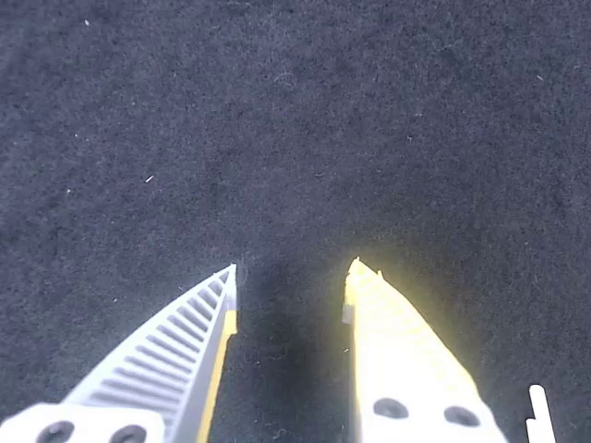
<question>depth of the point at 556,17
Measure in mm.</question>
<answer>174</answer>
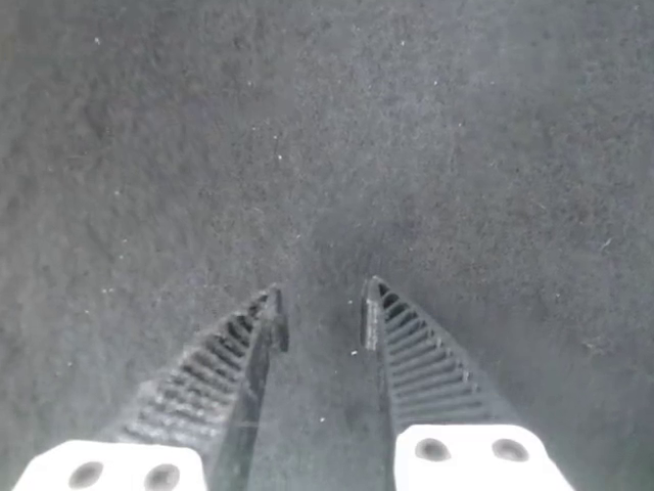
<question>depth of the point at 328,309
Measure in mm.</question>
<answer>139</answer>
